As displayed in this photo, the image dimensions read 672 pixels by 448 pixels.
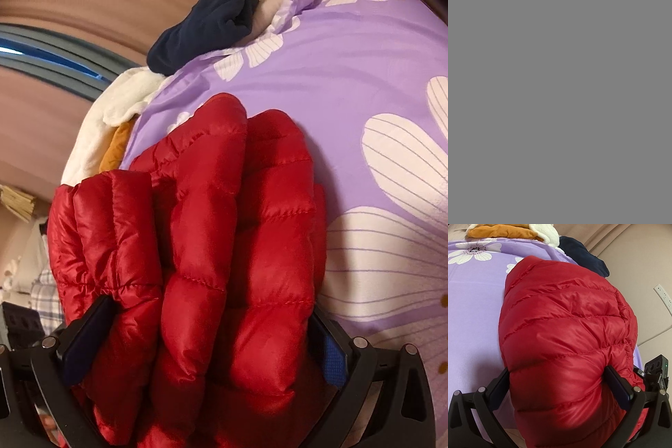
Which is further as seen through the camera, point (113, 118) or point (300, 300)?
point (113, 118)

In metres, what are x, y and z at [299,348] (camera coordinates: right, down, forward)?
(0.028, 0.044, 0.066)

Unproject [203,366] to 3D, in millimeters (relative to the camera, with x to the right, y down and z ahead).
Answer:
(-7, 54, 71)

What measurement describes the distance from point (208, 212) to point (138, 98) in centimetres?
46.8

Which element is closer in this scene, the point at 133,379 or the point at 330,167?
the point at 133,379

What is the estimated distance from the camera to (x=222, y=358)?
0.080m

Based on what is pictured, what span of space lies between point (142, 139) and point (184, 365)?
415mm

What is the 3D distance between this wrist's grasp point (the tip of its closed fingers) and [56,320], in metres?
0.859

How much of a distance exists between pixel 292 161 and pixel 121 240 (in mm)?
91

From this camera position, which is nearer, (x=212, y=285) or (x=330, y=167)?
(x=212, y=285)

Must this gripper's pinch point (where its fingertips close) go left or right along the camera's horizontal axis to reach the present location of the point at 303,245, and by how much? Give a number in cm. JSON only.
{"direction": "right", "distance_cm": 3.8}

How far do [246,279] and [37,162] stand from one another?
1311 mm

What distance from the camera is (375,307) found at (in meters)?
0.078

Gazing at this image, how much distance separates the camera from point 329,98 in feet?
0.419

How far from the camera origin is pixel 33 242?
0.864m

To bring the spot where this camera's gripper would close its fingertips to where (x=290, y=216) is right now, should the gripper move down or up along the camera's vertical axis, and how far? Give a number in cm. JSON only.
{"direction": "up", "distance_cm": 4.4}

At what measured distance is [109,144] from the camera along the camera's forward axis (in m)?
0.461

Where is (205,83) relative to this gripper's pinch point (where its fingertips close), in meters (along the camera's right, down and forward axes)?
(-0.018, -0.273, 0.180)

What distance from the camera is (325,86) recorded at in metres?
0.132

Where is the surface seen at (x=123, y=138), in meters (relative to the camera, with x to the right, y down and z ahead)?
(-0.221, -0.193, 0.425)

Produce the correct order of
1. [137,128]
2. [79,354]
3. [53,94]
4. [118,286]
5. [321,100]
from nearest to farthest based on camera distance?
[79,354]
[118,286]
[321,100]
[137,128]
[53,94]

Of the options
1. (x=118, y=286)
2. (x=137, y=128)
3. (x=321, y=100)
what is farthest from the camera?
(x=137, y=128)

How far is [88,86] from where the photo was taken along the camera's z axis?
691 mm

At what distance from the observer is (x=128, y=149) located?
0.425 meters

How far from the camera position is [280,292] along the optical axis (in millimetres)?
76

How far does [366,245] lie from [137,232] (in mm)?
110

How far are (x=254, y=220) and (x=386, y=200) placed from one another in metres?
0.068
